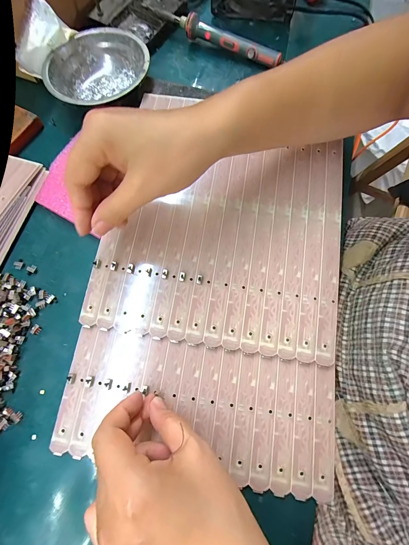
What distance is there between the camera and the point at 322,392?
239 millimetres

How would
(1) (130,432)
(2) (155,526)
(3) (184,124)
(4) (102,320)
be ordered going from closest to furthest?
(2) (155,526)
(3) (184,124)
(1) (130,432)
(4) (102,320)

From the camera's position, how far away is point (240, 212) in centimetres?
28.0

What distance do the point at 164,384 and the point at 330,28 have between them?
1.748 ft

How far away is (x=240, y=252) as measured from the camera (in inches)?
10.58

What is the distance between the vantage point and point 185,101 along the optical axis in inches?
12.98

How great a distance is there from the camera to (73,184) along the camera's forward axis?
0.637 feet

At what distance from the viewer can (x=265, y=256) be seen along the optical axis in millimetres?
267

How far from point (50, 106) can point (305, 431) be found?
0.473m

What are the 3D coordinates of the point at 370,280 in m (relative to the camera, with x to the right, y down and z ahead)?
(0.211, 0.010, 0.338)

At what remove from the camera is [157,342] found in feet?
0.820

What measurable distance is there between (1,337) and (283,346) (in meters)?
0.266

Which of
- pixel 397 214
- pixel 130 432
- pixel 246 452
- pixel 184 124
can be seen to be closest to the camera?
pixel 184 124

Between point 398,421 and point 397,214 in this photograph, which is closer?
point 398,421

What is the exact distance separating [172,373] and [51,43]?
0.413m

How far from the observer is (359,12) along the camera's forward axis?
1.280 feet

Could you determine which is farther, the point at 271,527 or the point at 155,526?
the point at 271,527

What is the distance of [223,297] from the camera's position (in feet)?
0.843

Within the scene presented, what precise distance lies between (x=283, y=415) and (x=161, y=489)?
4.98 inches

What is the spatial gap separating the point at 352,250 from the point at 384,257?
0.139 ft

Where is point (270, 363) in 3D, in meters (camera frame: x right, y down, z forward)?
(0.061, 0.084, 0.244)

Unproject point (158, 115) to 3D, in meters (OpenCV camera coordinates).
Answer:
(-0.031, -0.107, 0.181)
